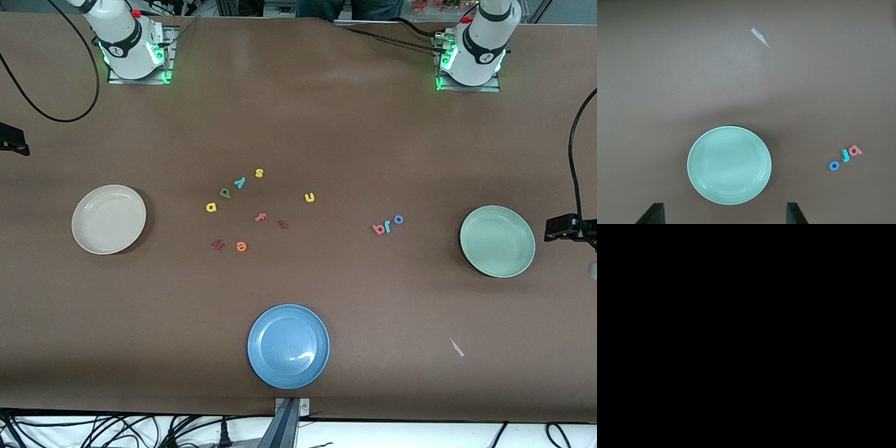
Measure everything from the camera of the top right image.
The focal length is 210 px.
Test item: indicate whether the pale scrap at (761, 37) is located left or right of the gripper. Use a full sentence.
To reach the pale scrap at (761, 37), the hand has to go right.
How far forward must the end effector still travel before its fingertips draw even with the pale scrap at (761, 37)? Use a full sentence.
The pale scrap at (761, 37) lies ahead of the gripper tips, along the gripper axis, by 0.311 metres.
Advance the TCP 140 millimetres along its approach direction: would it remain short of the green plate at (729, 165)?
Yes.
